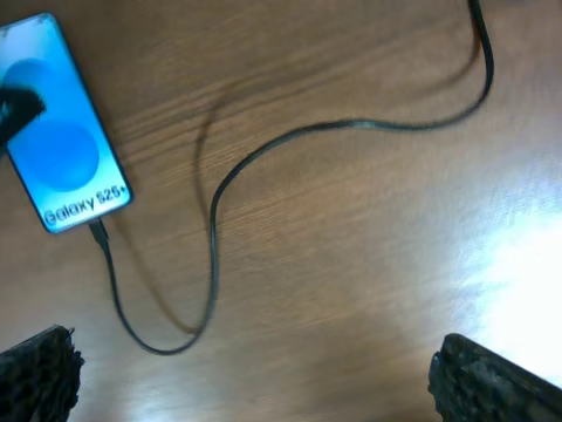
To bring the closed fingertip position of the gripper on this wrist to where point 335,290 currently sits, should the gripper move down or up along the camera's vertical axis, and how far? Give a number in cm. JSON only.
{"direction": "down", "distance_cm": 3.0}

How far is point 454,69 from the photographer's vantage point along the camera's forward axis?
274 millimetres

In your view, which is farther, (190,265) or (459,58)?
(190,265)

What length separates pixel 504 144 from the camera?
282 millimetres

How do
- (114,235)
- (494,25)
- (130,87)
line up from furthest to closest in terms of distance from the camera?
(114,235) → (130,87) → (494,25)

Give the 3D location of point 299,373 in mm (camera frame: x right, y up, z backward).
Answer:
(15, -141, -332)

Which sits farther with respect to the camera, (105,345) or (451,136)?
(105,345)

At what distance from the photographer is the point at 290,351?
12.91 inches

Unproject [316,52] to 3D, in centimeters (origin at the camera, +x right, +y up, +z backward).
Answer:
(2.6, 11.6, -27.8)

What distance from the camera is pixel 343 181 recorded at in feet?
0.969

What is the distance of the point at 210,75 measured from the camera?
287 millimetres

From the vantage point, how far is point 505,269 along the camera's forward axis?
11.82 inches

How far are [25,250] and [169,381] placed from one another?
177mm

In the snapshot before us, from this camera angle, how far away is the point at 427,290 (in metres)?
0.308

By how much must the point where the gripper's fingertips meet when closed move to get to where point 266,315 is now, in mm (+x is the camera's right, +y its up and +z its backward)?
(-7, -54, -228)

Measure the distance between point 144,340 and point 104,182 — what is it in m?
0.147

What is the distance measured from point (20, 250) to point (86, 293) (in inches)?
2.82

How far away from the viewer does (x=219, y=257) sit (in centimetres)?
31.6

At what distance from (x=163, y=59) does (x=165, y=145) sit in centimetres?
6.6

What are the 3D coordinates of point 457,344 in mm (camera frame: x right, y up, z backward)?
(41, -31, -90)

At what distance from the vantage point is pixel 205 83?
0.288 meters

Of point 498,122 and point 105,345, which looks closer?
point 498,122

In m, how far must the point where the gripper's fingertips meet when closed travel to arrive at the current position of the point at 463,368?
0.047

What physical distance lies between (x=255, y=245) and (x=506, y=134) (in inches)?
7.98

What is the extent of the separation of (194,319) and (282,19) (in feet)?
0.827

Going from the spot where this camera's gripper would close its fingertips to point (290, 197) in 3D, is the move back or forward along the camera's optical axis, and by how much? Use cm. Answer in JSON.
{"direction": "forward", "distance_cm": 20.6}

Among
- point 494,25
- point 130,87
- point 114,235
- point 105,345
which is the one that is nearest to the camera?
point 494,25
